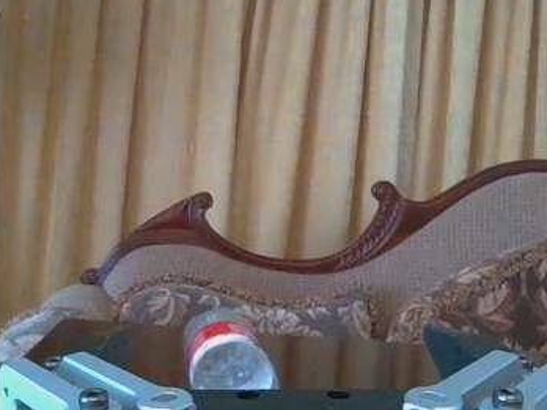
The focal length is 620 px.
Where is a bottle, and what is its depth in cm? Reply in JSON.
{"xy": [225, 357], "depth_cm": 47.4}
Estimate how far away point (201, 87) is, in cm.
238.9
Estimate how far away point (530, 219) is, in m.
1.844
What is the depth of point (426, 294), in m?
1.710
